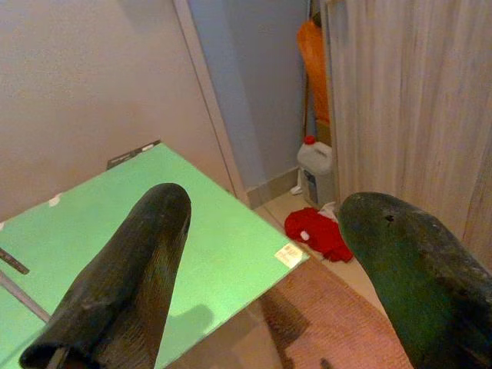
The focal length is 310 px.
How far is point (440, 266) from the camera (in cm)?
6.3
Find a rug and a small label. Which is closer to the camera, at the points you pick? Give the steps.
Rug: at (330, 315), depth: about 88.0 cm
Small label: at (290, 254), depth: about 37.2 cm
Comparison: 37.2 < 88.0
Closer: small label
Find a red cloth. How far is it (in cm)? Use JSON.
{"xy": [320, 231], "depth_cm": 107.9}
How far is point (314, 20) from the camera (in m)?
0.92
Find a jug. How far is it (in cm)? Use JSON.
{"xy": [315, 171], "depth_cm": 106.4}
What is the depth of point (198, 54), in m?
0.95
